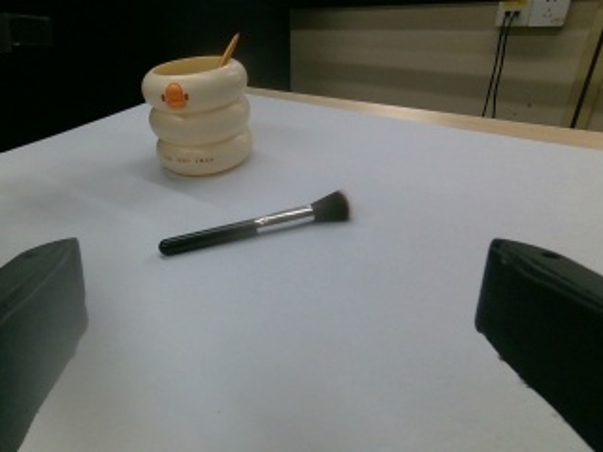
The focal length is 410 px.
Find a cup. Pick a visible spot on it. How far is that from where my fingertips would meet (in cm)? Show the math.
Where the fingertips would meet: at (275, 249), depth ≈ 11.2 cm
Cup: at (195, 89), depth ≈ 36.0 cm
Forward = object depth - fingertip depth = 36.0 - 11.2 = 24.8 cm
Right of the fingertips ≈ -5.1 cm
Down from the fingertips ≈ -12.6 cm
Distance = sqrt(forward^2 + right^2 + down^2) = sqrt(24.8^2 + (-5.1)^2 + (-12.6)^2) = 28.3 cm
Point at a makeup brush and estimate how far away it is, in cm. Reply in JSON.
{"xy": [326, 211], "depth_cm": 31.4}
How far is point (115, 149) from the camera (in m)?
0.510
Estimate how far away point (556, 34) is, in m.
1.185
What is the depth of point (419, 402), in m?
0.185
